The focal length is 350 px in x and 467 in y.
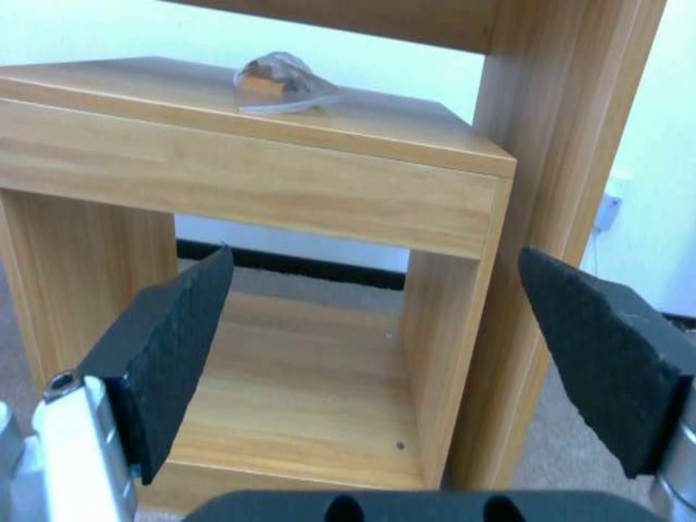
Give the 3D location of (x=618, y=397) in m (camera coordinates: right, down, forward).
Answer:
(0.065, 0.025, 0.084)

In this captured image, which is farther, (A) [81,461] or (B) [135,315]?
(B) [135,315]

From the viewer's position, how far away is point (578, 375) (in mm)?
97

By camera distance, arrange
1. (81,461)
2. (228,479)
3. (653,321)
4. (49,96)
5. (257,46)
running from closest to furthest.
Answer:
(81,461)
(653,321)
(49,96)
(228,479)
(257,46)

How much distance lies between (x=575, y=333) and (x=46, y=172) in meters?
0.465

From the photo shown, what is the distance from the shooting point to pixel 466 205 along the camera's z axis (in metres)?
0.406

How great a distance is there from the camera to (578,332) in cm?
9.7

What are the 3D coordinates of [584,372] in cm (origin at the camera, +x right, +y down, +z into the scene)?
(6.4, 2.3, 9.5)

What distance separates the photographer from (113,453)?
70 mm

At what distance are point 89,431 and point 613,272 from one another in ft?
4.775

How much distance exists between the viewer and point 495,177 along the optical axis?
1.289ft

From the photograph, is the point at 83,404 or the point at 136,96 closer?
the point at 83,404

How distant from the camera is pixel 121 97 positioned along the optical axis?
33.1 cm

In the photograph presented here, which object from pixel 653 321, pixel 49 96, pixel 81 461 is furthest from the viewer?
pixel 49 96

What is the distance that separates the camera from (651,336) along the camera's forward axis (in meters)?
0.080

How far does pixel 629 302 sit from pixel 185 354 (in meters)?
0.116

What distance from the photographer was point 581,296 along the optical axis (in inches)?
3.78

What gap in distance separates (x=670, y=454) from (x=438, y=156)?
1.086 feet

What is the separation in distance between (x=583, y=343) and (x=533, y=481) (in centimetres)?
87.1

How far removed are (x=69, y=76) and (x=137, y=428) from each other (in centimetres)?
42.9

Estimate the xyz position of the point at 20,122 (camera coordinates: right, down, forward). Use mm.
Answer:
(-322, -101, 340)

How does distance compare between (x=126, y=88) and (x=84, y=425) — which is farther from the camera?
(x=126, y=88)

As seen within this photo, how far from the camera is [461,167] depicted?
39.0 cm
